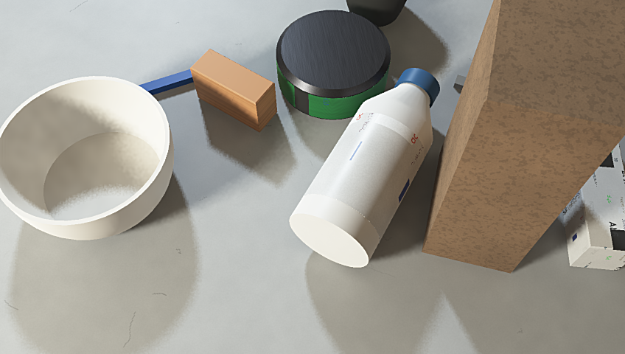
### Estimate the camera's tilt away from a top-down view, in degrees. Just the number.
30

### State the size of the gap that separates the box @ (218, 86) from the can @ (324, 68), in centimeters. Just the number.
1.1

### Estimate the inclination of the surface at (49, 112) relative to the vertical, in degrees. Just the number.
8

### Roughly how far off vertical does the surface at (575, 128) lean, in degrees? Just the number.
0

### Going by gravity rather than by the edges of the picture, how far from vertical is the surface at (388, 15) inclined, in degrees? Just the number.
13

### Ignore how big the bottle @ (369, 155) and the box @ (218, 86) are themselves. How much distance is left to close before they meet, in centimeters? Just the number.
6.1

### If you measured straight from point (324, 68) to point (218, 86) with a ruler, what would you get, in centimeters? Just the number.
7.7

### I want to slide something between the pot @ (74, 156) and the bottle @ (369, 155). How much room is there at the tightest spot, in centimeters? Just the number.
8.4

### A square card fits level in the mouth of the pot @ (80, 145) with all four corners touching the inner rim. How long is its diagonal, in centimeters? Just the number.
10.6

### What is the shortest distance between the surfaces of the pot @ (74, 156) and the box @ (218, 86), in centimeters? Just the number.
3.9

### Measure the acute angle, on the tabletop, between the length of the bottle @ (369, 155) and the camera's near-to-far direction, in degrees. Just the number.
29

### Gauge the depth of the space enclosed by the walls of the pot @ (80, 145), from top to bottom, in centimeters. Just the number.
4.6

